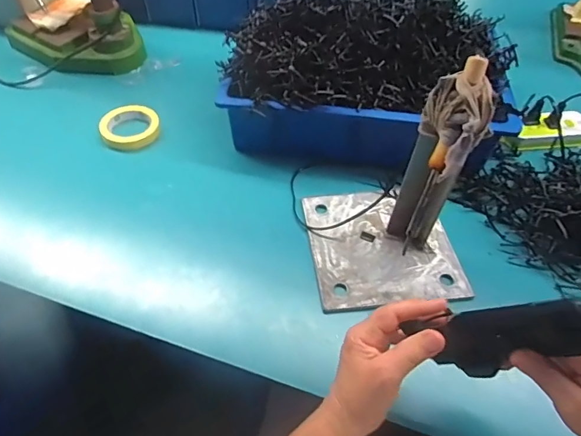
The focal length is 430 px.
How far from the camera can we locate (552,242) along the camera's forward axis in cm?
62.6

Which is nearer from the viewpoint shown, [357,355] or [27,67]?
[357,355]

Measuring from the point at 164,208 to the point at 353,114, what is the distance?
0.332m

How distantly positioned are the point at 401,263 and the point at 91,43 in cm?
73.8

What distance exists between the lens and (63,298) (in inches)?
22.32

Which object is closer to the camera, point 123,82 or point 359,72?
point 359,72

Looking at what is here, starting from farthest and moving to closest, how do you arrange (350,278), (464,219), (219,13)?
(219,13), (464,219), (350,278)

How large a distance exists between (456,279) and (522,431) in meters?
0.193

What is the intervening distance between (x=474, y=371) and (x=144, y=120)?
2.137 feet

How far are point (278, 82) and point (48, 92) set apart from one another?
0.508 metres

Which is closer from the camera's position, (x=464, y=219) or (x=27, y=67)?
(x=464, y=219)

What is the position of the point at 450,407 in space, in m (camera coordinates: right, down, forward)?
(0.177, 0.211, 0.504)

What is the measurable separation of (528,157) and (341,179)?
1.061 feet

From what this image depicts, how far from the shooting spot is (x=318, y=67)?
24.87 inches

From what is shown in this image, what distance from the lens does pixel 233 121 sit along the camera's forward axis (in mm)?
729

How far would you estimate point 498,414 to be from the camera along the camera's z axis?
1.578 ft

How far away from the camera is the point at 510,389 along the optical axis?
1.554 feet

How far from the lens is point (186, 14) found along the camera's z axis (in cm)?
98.6

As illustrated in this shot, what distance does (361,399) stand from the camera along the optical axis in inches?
15.24

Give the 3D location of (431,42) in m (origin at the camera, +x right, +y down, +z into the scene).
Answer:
(0.224, -0.282, 0.713)

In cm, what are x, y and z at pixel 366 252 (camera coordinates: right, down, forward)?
(10.6, 4.9, 62.7)

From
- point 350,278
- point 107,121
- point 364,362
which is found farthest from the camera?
point 107,121

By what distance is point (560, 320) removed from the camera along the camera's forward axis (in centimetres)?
35.2
